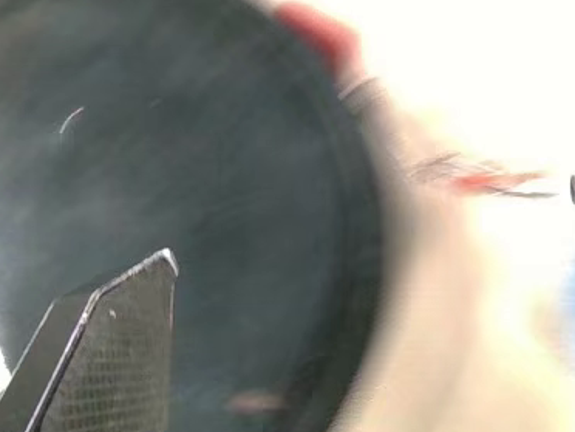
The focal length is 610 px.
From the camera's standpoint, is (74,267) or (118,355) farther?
(74,267)

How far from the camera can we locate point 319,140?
0.171 metres

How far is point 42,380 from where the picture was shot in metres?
0.070

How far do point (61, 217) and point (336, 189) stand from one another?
0.075 meters

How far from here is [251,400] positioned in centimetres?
15.0

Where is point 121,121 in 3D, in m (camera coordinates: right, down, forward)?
(-0.048, -0.027, 0.178)

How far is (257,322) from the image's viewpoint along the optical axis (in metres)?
0.154

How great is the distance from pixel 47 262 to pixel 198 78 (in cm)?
6.7

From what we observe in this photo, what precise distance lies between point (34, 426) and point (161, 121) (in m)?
0.122

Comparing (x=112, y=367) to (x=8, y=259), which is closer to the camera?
(x=112, y=367)

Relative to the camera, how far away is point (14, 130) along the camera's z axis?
0.586 feet

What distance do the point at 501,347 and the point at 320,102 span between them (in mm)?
83

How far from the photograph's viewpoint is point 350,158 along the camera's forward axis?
17.0cm

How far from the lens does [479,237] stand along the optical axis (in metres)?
0.166

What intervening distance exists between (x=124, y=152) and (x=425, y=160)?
8.5cm

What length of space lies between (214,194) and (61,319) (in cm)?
9.0

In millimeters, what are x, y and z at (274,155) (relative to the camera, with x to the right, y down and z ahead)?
(-4, -17, 169)

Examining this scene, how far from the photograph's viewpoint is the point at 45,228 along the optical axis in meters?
0.166

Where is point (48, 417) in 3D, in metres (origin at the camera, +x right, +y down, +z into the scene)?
(-0.026, 0.022, 0.067)

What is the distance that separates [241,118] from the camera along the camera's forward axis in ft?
0.570
